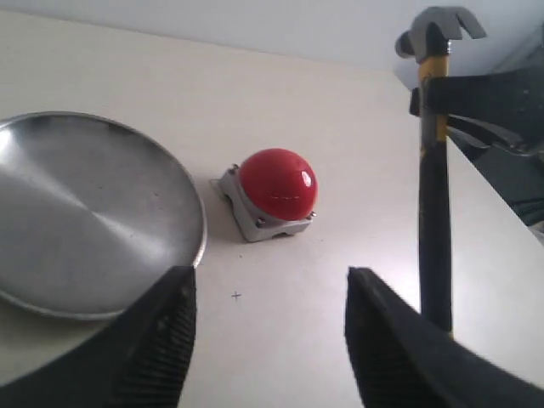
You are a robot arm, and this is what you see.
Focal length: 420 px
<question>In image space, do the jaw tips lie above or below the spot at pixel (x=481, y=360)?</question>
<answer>above</answer>
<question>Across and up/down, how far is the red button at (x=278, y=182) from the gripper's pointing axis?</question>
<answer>0.6 cm right / 7.1 cm down</answer>
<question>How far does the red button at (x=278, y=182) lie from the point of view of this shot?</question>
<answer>41.4 cm</answer>
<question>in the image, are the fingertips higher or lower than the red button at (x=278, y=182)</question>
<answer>lower</answer>
